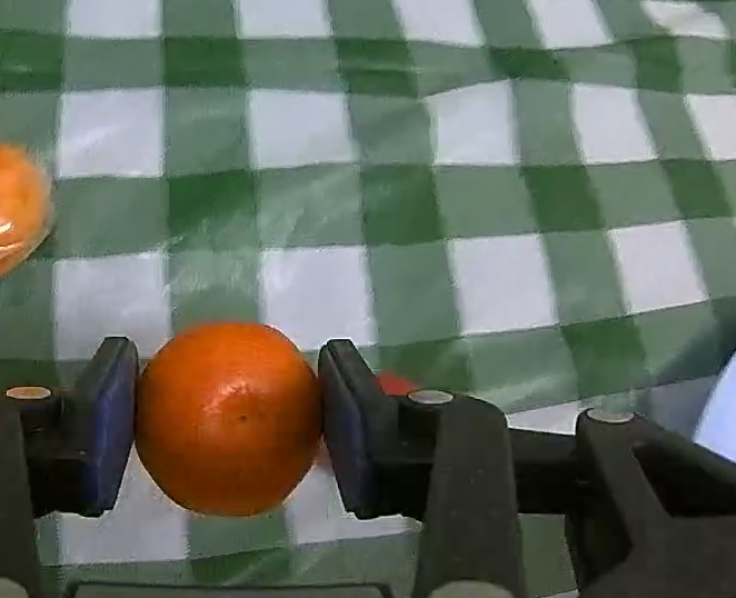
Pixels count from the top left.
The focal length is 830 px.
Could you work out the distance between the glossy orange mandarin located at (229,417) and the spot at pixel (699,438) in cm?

15.1 cm.

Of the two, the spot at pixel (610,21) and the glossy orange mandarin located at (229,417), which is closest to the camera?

The glossy orange mandarin located at (229,417).

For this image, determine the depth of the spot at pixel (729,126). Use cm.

31.1 cm.

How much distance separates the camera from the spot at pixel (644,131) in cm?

29.7 cm.

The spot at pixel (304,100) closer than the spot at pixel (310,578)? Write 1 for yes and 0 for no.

0

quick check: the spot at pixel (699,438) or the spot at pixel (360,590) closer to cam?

The spot at pixel (360,590).

